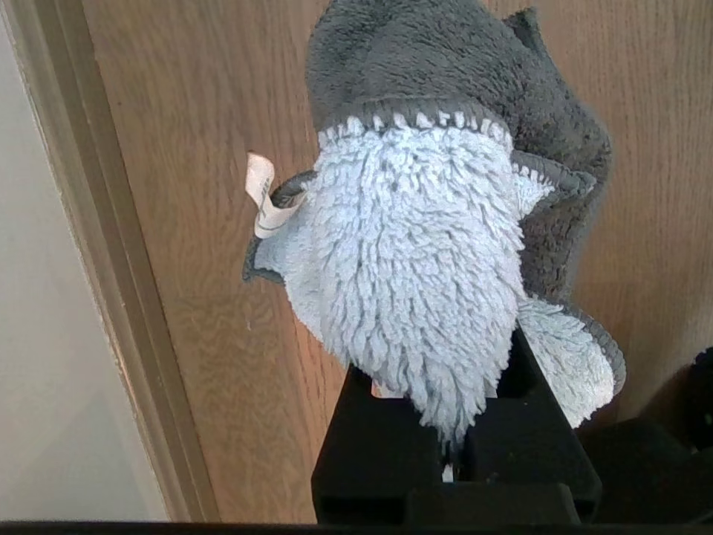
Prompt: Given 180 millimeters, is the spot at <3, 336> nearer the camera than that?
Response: Nope.

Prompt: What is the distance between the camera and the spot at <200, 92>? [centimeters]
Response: ~41.8 centimeters.

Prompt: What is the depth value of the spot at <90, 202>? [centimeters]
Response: ~42.3 centimeters.

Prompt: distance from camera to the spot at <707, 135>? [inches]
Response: ~16.2 inches.

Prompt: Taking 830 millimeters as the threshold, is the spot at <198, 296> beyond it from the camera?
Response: Nope.

